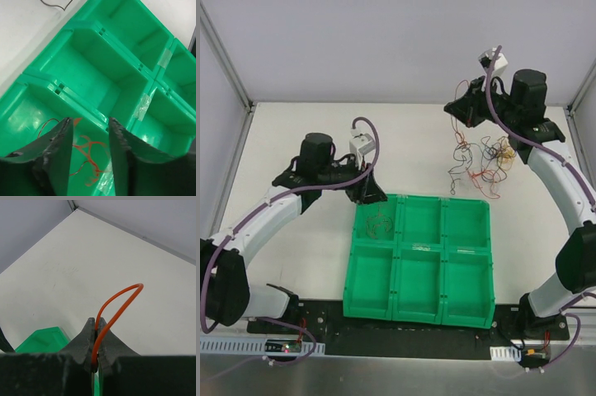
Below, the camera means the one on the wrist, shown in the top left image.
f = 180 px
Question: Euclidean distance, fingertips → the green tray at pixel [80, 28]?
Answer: 19 cm.

